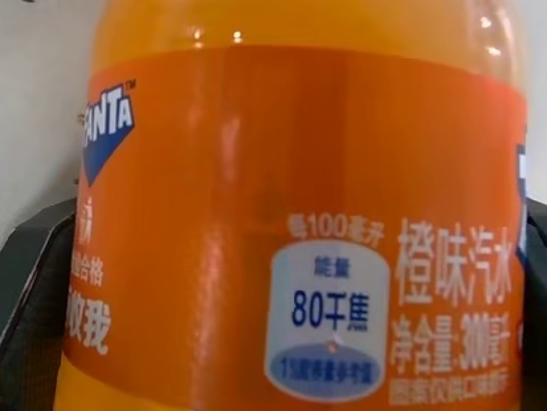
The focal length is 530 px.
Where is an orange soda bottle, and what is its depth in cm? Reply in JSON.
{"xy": [305, 204], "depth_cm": 5.7}
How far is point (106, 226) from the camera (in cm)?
6.2
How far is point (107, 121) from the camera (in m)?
0.065
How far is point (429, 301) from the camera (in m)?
0.057
